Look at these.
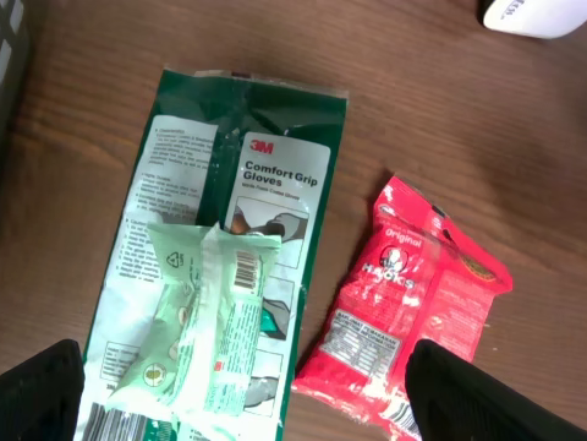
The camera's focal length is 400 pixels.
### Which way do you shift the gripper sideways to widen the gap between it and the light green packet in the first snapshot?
Right.

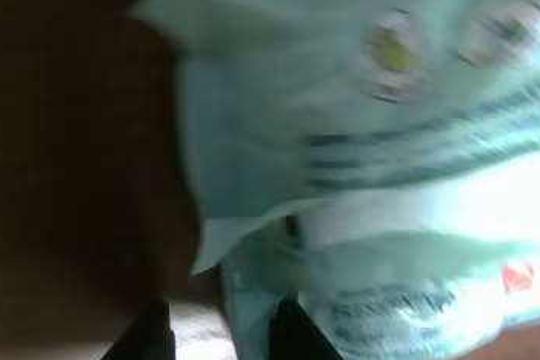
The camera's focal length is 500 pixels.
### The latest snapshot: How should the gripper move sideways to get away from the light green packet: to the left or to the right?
Left.

